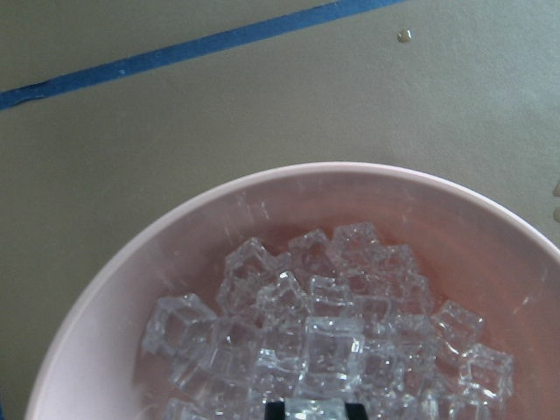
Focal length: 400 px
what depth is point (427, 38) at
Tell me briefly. In camera coordinates, point (427, 38) has a depth of 9.3 inches.
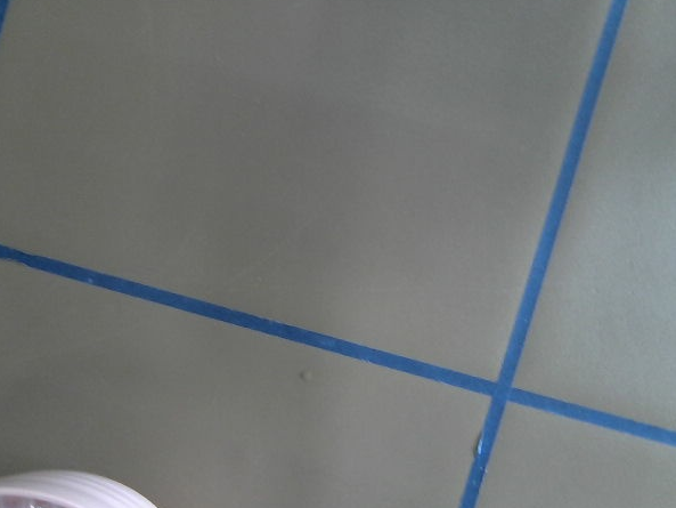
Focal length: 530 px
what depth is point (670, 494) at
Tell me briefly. In camera coordinates, point (670, 494) has a depth of 13.7 inches.
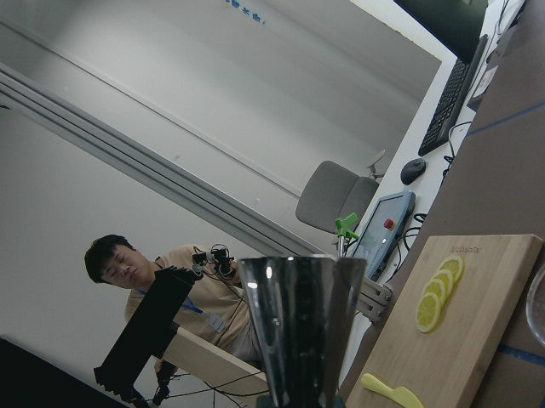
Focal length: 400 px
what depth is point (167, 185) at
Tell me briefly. In camera coordinates, point (167, 185) has a depth of 28.1 inches.
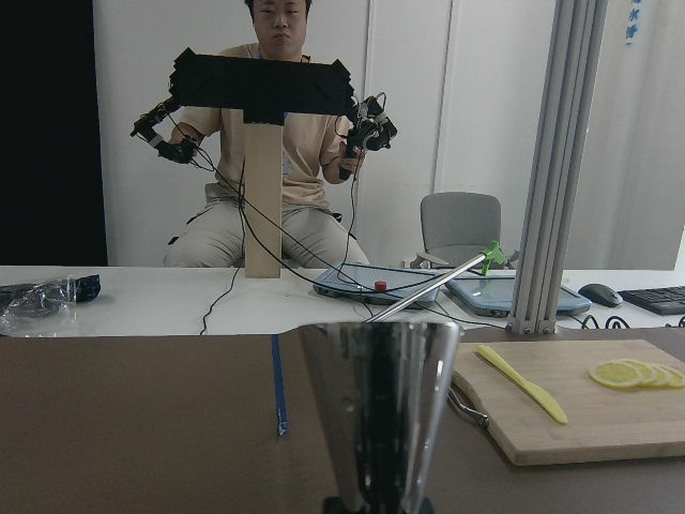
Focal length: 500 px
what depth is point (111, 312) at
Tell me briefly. In camera coordinates, point (111, 312) has a depth of 41.1 inches.
